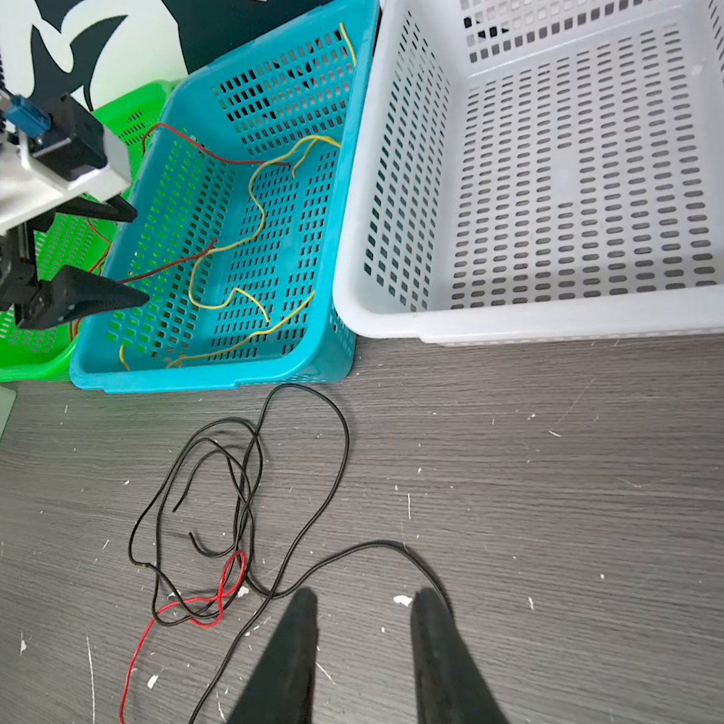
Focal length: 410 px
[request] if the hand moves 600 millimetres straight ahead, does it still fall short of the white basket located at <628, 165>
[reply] nope
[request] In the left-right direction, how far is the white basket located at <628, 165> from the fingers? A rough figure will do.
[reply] It comes to 19 centimetres right.
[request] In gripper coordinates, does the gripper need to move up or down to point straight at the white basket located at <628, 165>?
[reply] Move up.
